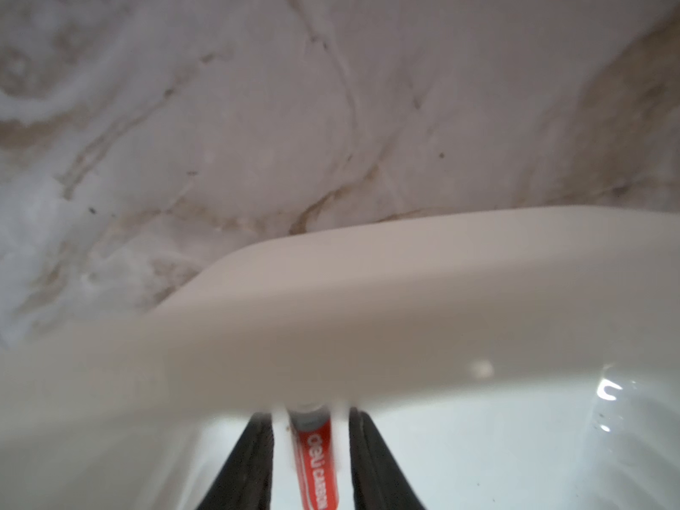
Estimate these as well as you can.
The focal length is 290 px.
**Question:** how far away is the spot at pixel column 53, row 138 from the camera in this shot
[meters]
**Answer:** It's 0.068 meters away.

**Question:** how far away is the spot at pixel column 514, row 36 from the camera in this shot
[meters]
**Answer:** It's 0.072 meters away.

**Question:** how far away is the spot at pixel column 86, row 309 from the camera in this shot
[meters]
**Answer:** It's 0.082 meters away.

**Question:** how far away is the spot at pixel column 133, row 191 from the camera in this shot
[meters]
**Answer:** It's 0.074 meters away.

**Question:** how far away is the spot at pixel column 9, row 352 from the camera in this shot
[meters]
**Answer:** It's 0.085 meters away.

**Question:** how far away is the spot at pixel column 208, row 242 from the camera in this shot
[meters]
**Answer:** It's 0.080 meters away.

